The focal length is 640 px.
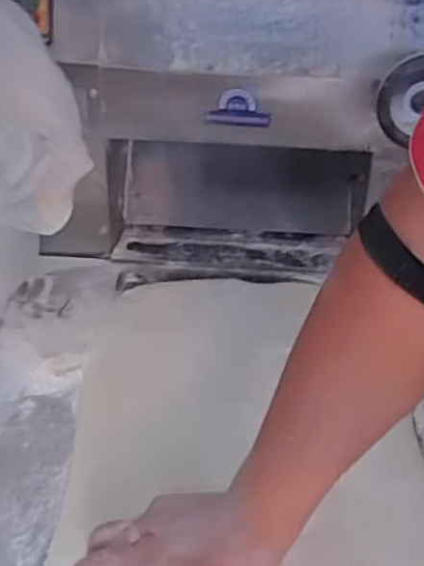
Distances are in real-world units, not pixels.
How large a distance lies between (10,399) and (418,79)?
608 mm

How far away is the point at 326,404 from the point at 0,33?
478mm

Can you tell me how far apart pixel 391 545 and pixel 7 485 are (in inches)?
13.61

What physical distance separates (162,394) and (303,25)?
49.3 cm

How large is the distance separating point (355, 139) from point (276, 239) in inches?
8.69

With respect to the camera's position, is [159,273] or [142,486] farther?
[159,273]

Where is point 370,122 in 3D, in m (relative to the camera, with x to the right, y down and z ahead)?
(0.213, -0.216, 0.839)

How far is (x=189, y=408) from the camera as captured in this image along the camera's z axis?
2.215 ft

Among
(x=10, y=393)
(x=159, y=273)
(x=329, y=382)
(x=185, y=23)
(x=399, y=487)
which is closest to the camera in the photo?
(x=329, y=382)

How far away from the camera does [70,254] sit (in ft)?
3.10

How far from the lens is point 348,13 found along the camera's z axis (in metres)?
0.81

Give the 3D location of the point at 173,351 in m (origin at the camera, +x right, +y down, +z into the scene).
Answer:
(-0.043, 0.076, 0.731)

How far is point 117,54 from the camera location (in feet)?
2.56

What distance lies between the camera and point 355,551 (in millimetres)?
522

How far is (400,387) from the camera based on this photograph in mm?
391

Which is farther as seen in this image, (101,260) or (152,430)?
(101,260)

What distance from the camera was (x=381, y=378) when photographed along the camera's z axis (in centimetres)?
38.5

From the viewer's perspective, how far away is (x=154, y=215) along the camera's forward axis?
3.325 feet

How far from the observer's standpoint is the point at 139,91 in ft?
2.71

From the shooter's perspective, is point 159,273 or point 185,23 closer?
point 185,23

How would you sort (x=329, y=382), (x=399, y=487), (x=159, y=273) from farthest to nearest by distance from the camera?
(x=159, y=273), (x=399, y=487), (x=329, y=382)

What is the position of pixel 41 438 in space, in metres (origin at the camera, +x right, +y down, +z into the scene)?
(-0.167, 0.153, 0.652)

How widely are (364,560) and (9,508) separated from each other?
31.1 centimetres
